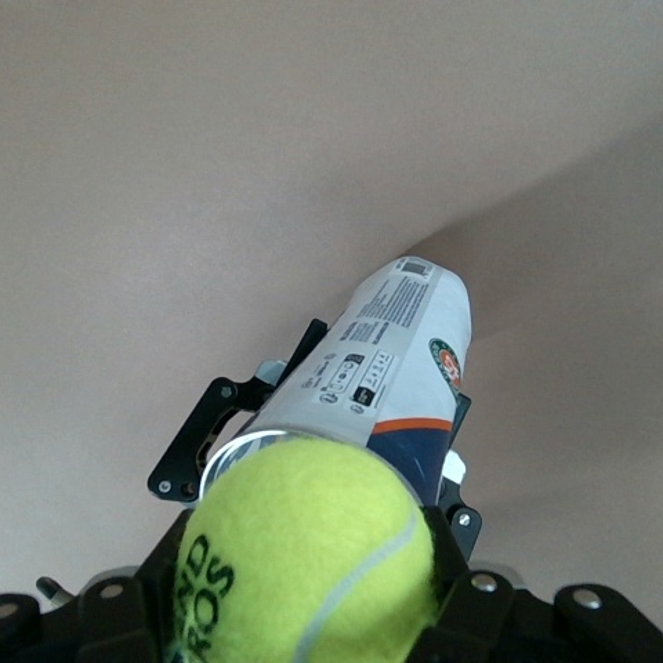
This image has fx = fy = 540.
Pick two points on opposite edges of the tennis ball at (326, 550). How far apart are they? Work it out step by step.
Actual size ≈ 5.5 cm
Endpoints: (180, 550), (431, 550)
Size in the image = 431 - 180 = 251 px
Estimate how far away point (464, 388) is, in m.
0.342
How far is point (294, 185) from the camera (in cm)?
31.6
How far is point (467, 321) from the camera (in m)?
0.263
